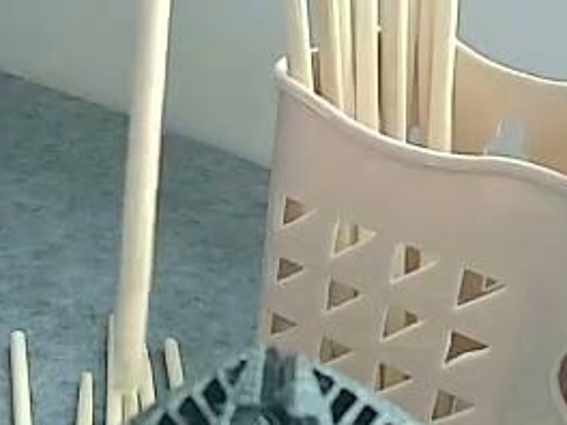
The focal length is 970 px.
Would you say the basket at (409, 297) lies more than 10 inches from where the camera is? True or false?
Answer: false
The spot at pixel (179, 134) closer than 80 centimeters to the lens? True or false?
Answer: true
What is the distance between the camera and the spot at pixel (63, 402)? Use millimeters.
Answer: 351 millimeters
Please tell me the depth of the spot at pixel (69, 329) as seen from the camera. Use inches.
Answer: 15.4 inches
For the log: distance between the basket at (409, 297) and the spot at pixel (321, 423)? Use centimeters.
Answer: 10.3 centimeters
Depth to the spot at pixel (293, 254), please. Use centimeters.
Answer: 22.7 centimeters
